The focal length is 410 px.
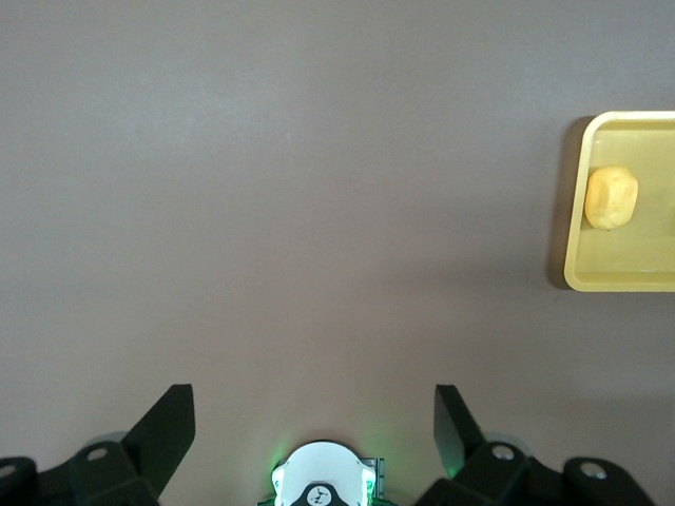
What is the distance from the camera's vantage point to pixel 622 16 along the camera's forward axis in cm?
54.5

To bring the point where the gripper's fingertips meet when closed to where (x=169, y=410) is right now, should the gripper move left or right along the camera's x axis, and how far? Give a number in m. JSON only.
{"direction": "left", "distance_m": 0.045}

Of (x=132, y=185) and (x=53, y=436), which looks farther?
(x=53, y=436)

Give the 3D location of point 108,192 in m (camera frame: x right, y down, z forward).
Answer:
(-0.357, -0.100, 0.623)

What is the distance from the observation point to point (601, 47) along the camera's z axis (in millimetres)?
555

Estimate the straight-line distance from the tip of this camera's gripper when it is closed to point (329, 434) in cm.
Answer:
59.7

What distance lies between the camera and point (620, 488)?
9.1cm

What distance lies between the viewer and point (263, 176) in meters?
0.610

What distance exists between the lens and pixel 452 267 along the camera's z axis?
63.2 centimetres

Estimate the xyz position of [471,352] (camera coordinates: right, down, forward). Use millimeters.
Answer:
(213, 155, 663)

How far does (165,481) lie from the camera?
126mm

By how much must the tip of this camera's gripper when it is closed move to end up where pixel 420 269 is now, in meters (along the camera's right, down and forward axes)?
(0.134, -0.044, 0.470)

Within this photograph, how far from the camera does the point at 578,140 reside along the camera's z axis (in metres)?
0.584

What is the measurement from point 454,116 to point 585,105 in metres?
0.186

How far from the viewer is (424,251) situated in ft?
2.061

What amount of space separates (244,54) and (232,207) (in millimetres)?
217

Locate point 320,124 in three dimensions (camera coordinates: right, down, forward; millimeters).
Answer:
(-30, -192, 591)

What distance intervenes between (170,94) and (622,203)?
661 mm

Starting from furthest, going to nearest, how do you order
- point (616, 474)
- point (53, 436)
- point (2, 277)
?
point (53, 436) > point (2, 277) > point (616, 474)

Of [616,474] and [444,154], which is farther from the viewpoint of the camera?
[444,154]

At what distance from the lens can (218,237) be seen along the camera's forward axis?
63.3cm

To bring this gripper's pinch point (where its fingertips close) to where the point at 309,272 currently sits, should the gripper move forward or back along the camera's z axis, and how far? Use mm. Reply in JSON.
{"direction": "forward", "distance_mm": 477}

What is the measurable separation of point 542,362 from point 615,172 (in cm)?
31.0

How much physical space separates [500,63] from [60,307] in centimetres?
77.7

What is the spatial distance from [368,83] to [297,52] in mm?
108

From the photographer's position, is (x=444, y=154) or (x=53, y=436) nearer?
(x=444, y=154)

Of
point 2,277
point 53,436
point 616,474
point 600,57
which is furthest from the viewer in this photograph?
point 53,436
